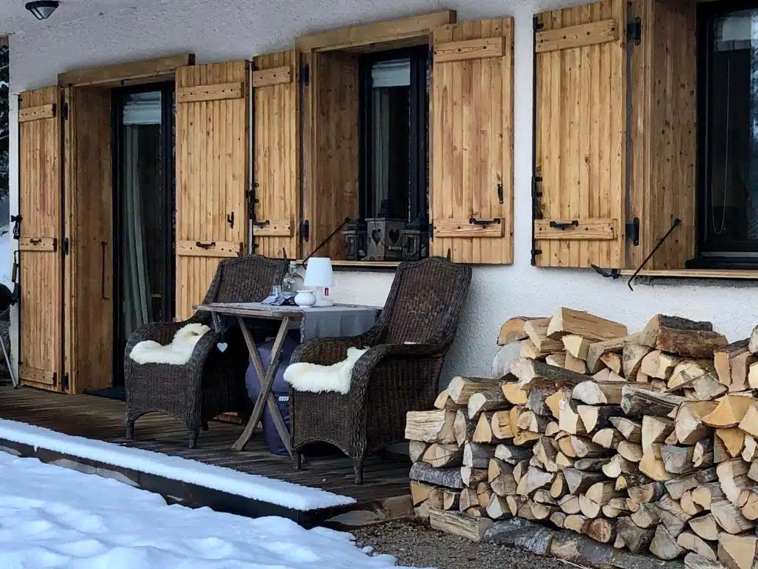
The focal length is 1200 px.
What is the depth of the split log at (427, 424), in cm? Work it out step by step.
Edge pixels: (405, 426), (453, 427)
Physical size ≈ 18.4 cm
Size in the image = √((453 - 405)² + (427 - 426)²) = 48 px
Depth = focal length · physical size / size in the image = 1200 · 18.4 / 48 = 460.0 cm
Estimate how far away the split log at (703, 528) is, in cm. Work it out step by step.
Edge pixels: (699, 516), (711, 540)
Physical size ≈ 8.5 cm
Size in the image = √((711 - 699)² + (540 - 516)²) = 27 px
Depth = focal length · physical size / size in the image = 1200 · 8.5 / 27 = 377.8 cm
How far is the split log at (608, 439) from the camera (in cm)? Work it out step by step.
Edge pixels: (595, 432), (618, 444)
Physical size ≈ 8.5 cm
Size in the image = √((618 - 595)² + (444 - 432)²) = 26 px
Depth = focal length · physical size / size in the image = 1200 · 8.5 / 26 = 392.3 cm
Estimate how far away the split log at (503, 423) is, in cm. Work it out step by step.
Edge pixels: (503, 410), (503, 440)
Physical size ≈ 10.8 cm
Size in the image = 440 - 410 = 30 px
Depth = focal length · physical size / size in the image = 1200 · 10.8 / 30 = 432.0 cm
